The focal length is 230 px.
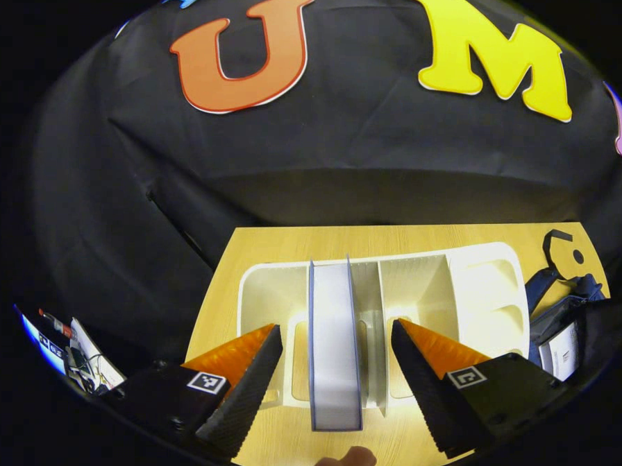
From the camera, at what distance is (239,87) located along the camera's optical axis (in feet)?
0.926

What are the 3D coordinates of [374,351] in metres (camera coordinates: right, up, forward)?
(0.098, -0.220, 0.299)

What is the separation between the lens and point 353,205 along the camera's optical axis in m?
0.461

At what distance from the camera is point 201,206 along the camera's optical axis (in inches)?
22.48

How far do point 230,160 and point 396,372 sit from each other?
53.5cm

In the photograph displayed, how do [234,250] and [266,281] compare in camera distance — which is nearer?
[266,281]

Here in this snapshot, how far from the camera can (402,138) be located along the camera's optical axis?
31.7cm

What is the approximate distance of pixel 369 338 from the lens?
31.8cm

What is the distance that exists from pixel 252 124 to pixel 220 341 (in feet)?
1.554

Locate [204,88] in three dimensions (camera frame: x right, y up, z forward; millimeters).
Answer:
(-204, 295, 280)

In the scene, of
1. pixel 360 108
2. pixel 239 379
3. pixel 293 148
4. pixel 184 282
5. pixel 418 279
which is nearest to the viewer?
pixel 239 379

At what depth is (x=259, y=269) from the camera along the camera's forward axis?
0.253 meters

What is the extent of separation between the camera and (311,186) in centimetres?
43.4

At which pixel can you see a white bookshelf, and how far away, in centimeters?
(265, 292), 27.0 centimeters

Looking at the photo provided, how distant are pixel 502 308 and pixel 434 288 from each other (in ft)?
0.345

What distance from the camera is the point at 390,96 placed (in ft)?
0.871

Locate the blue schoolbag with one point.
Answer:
[560,313]

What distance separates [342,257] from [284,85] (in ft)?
1.292

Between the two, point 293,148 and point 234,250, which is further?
point 234,250
